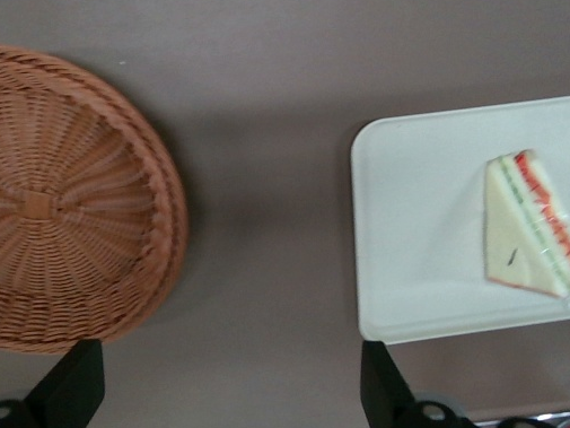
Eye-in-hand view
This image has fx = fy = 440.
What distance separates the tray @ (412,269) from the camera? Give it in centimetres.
About 50.0 centimetres.
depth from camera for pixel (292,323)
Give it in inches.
Its depth is about 20.2 inches.
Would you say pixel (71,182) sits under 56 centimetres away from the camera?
Yes.
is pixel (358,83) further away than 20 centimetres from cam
Yes.
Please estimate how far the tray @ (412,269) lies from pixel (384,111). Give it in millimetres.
About 182 millimetres.
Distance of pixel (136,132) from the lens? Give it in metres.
Estimated at 0.357 metres.
